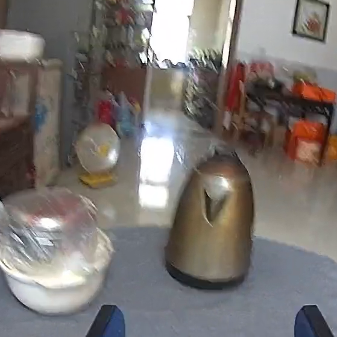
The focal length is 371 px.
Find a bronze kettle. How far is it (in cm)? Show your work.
Pixel: (210, 227)
Edges: (204, 288), (218, 152)
Size in the image = √((218 - 204)² + (288 - 152)²) = 137 px
Real size ≈ 23.5 cm
Distance = focal length × real size / size in the image = 371 × 23.5 / 137 = 63.6 cm
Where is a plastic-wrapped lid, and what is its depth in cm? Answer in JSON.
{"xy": [53, 250], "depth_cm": 47.9}
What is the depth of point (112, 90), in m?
4.367
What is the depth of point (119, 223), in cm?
215.6
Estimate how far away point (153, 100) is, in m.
4.868
